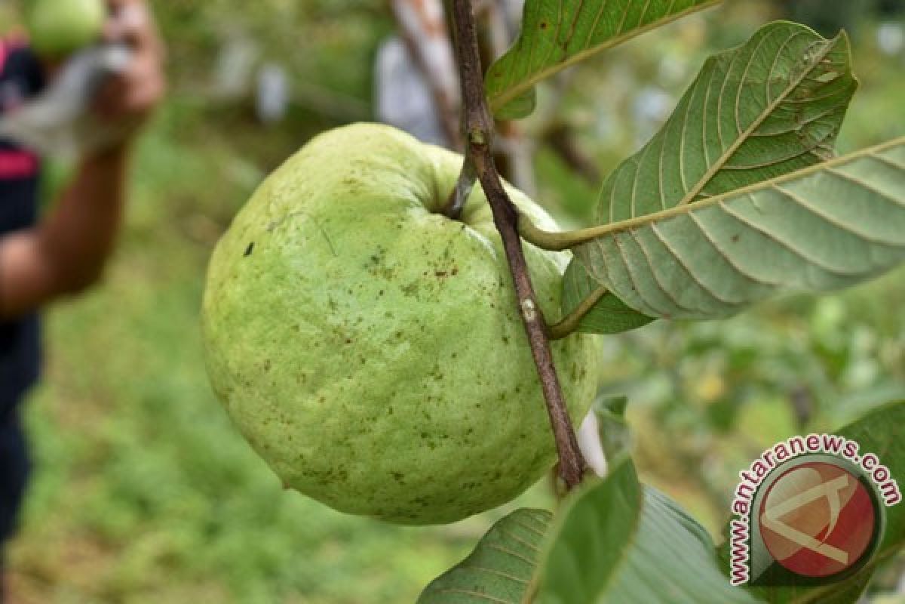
Determine the distance from the large green leaf located at <734, 130> to the guava fruit located at <384, 333>. In inches, please. Just the number. 3.8
How far off is point <451, 472> from point <590, 33> in inches? Just the number. 4.4
distance camera the large green leaf located at <734, 130>
In inches, please. Just the number. 13.3
is the camera less than 9 inches away from the guava fruit located at <384, 333> no
Could you tell me how far apart point <887, 156> and point <664, 293> really are in inches? Just the number. 2.2
Give me the range from the camera to point <887, 156>. In inches, please. Just the number. 11.4
